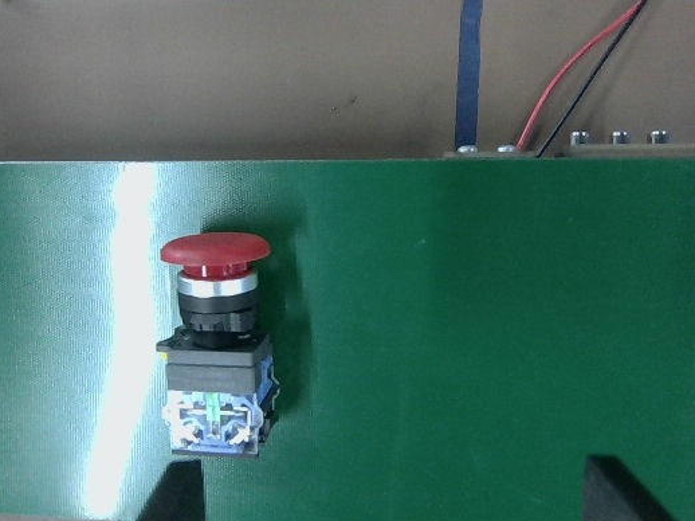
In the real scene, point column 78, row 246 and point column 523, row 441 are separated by 19 centimetres, point to point.
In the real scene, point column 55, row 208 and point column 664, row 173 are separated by 23 centimetres, point to point.
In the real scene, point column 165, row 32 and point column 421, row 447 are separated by 23 centimetres, point to point.
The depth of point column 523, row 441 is 24 centimetres.
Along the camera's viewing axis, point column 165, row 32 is 31 centimetres out.
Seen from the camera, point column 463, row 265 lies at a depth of 24 centimetres.
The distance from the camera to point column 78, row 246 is 25 centimetres.
